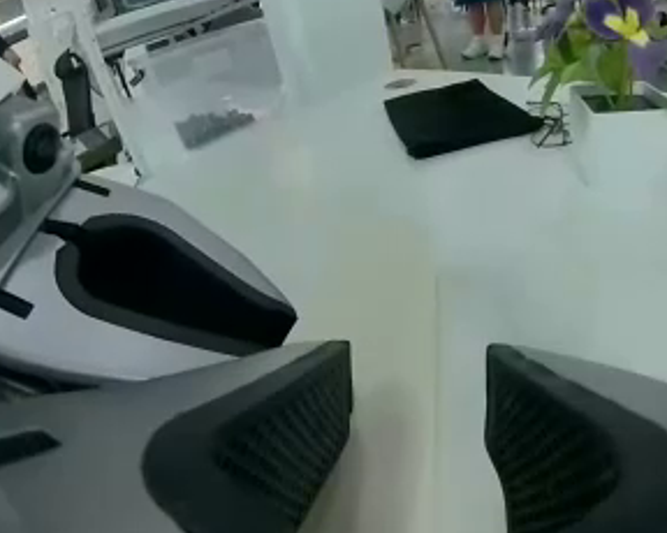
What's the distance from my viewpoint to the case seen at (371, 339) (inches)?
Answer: 7.8 inches.
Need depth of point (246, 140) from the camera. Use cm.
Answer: 52.1 centimeters.
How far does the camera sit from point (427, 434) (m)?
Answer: 0.150 meters.
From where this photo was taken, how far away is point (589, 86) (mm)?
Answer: 182 millimeters.
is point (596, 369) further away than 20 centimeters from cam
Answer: No.
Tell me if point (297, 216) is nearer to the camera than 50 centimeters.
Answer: Yes.
